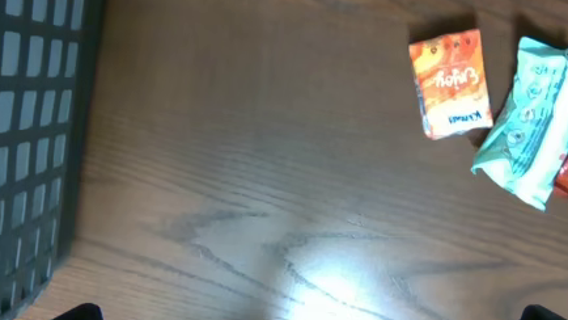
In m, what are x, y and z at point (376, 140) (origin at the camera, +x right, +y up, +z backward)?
(0.079, 0.016, -0.362)

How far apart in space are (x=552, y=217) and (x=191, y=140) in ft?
1.053

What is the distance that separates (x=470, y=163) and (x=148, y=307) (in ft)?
1.085

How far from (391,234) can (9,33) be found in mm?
313

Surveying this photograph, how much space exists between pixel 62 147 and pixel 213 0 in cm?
17.5

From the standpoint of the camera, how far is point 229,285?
40.2cm

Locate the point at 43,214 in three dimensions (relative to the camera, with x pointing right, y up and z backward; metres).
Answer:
(-0.194, -0.044, -0.352)

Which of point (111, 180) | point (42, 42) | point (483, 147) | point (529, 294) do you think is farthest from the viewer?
point (111, 180)

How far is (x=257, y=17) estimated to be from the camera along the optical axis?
0.364 m

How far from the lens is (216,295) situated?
406 millimetres

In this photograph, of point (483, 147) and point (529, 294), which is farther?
point (529, 294)

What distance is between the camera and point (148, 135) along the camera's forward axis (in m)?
0.394

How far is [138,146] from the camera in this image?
0.398 metres

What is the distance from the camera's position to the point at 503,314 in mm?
364

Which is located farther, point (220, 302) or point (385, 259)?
point (220, 302)

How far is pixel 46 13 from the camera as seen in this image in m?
0.295

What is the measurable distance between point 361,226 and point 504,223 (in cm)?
12.3

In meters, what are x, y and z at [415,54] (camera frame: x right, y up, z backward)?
(0.100, 0.080, -0.321)

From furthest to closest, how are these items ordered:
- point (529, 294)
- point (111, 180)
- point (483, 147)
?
point (111, 180) → point (529, 294) → point (483, 147)

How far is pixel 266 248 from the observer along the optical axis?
1.283 ft

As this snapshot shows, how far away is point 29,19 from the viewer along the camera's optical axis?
0.278 metres

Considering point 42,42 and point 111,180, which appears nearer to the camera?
point 42,42

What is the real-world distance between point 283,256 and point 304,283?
1.28 inches
